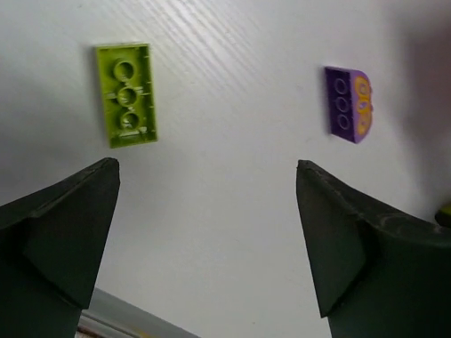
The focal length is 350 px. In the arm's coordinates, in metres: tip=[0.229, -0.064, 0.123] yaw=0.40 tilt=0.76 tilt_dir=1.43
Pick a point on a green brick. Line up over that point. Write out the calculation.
Green brick: pixel (124, 75)
Spot straight below the gripper: (150, 123)
Offset right in the picture ≈ -0.014 m
Offset up in the picture ≈ 0.032 m
Picture right, in the arm's axes = (cos(yaw), sin(yaw)) = (cos(0.40), sin(0.40)) = (0.921, 0.389)
Picture up, in the arm's axes = (-sin(yaw), cos(yaw)) = (-0.389, 0.921)
Move = offset right × picture right + offset up × picture up = -0.014 × (0.921, 0.389) + 0.032 × (-0.389, 0.921) = (-0.025, 0.024) m
Target = tip + move = (0.229, -0.064) + (-0.025, 0.024) = (0.204, -0.040) m
Length of the move = √((-0.025)² + 0.024²) = 0.035 m
Lined up before the move (within 0.02 m)? 0.035 ≥ 0.02, so no
